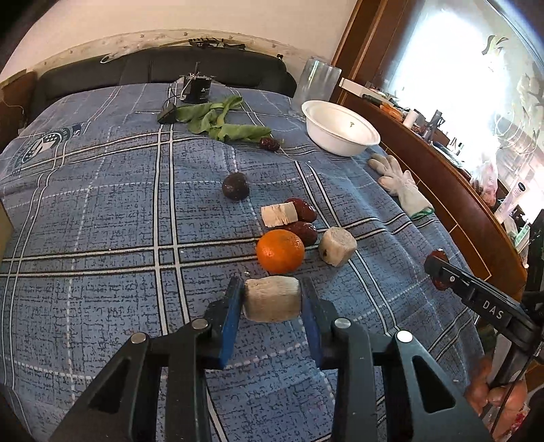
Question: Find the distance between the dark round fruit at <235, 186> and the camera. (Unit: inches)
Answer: Roughly 7.0 in from the viewpoint.

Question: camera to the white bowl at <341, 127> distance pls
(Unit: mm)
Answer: I'd estimate 367 mm.

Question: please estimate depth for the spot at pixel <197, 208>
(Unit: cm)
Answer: Maybe 16.7 cm.

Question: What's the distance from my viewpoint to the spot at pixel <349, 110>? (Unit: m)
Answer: I'd estimate 0.360 m.

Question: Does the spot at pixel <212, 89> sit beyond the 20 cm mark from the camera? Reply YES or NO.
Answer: YES

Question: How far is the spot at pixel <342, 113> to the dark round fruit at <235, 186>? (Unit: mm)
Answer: They're about 320 mm apart.

